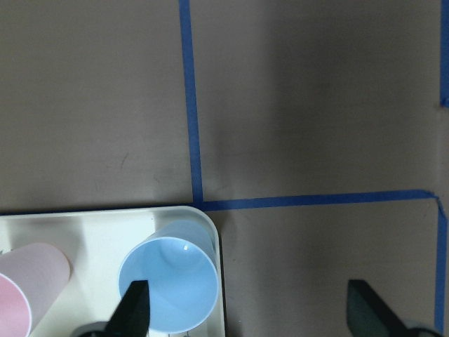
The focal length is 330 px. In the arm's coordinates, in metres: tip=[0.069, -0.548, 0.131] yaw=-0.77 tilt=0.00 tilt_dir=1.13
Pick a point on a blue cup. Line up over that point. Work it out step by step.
Blue cup: pixel (175, 259)
Where the gripper would land: (240, 210)
Gap right in the image: about -0.066 m
Gap up in the image: about -0.048 m
Image right, in the arm's axes = (cos(yaw), sin(yaw)) = (cos(-0.77), sin(-0.77)) = (0.718, -0.696)
Image up, in the arm's axes = (-sin(yaw), cos(yaw)) = (0.696, 0.718)
Move = gap right * image right + gap up * image up = -0.066 * (0.718, -0.696) + (-0.048) * (0.696, 0.718) = (-0.081, 0.011) m
New position = tip + move = (0.069, -0.548) + (-0.081, 0.011) = (-0.012, -0.537) m
Length of the move = sqrt((-0.081)^2 + 0.011^2) = 0.082 m
Already lined up (within 0.02 m)? 0.082 >= 0.02, so no
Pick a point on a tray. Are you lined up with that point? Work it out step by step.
Tray: pixel (95, 239)
Where the gripper would land: (240, 210)
Gap right in the image: about -0.145 m
Gap up in the image: about -0.027 m
Image right, in the arm's axes = (cos(yaw), sin(yaw)) = (cos(-0.77), sin(-0.77)) = (0.718, -0.696)
Image up, in the arm's axes = (-sin(yaw), cos(yaw)) = (0.696, 0.718)
Move = gap right * image right + gap up * image up = -0.145 * (0.718, -0.696) + (-0.027) * (0.696, 0.718) = (-0.123, 0.082) m
New position = tip + move = (0.069, -0.548) + (-0.123, 0.082) = (-0.054, -0.466) m
Length of the move = sqrt((-0.123)^2 + 0.082^2) = 0.148 m
Lined up (within 0.02 m)? 0.148 >= 0.02, so no
